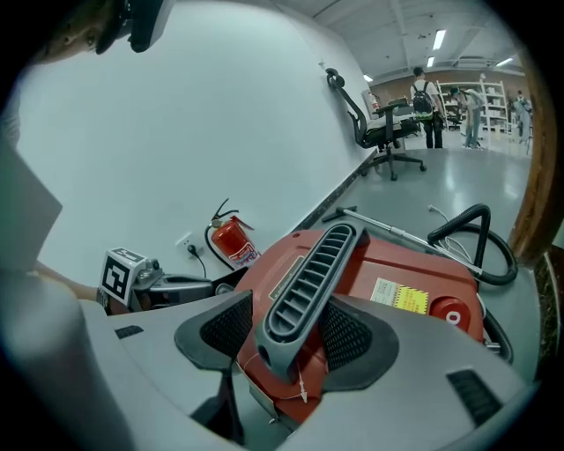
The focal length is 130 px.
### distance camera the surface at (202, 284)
0.189 meters

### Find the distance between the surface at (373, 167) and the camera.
1.349 meters

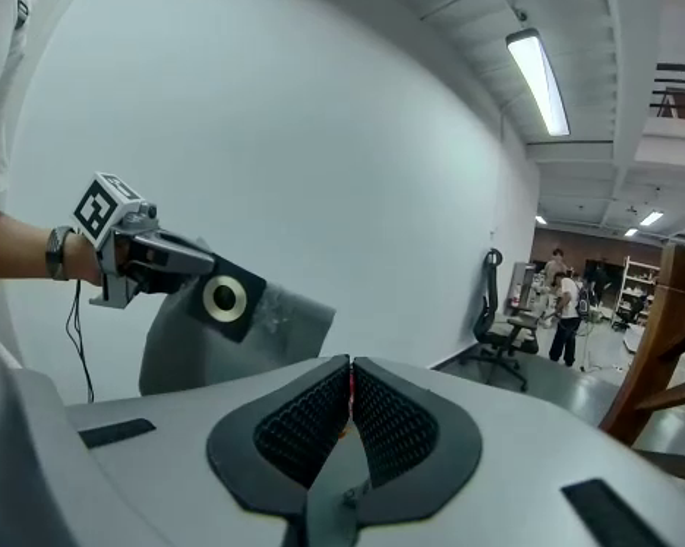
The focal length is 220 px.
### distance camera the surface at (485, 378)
1.705 meters

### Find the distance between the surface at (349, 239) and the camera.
0.982 meters

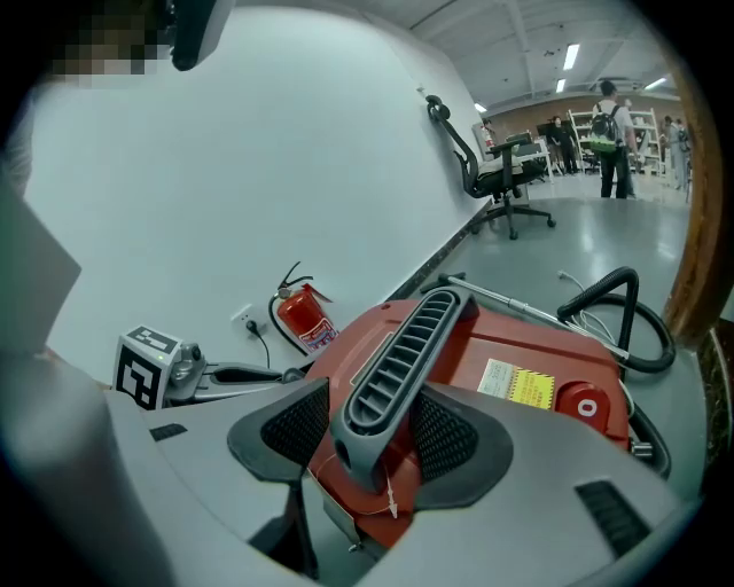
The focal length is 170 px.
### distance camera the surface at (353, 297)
0.756 meters

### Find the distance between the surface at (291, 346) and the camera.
0.606 meters

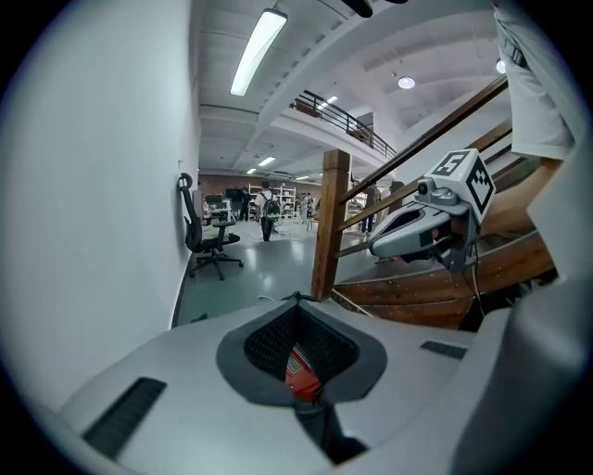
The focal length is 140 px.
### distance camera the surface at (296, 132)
2.541 meters

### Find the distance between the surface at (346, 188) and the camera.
1.011 meters

